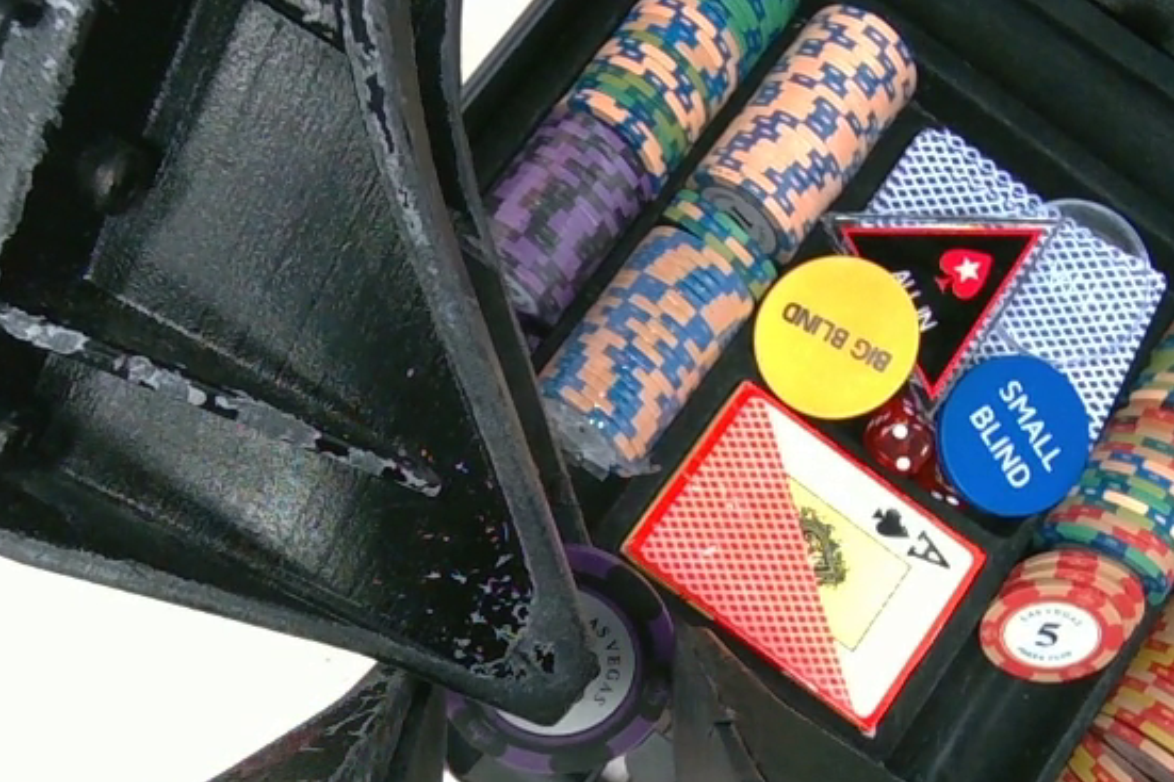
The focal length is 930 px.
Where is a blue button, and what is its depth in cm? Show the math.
Pixel: (1011, 414)
Edges: (1013, 356), (1013, 516)
Size in pixels = 516 - 356 = 160 px
Actual size: about 4.8 cm
Depth = focal length * actual size / size in pixels = 930 * 4.8 / 160 = 27.9 cm
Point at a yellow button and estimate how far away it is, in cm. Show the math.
Pixel: (836, 339)
Edges: (755, 337), (917, 337)
Size in pixels = 917 - 755 = 162 px
Actual size: about 4.7 cm
Depth = focal length * actual size / size in pixels = 930 * 4.7 / 162 = 27.0 cm
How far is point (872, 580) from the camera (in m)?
0.273
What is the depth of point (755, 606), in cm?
27.1
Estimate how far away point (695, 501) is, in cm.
27.3
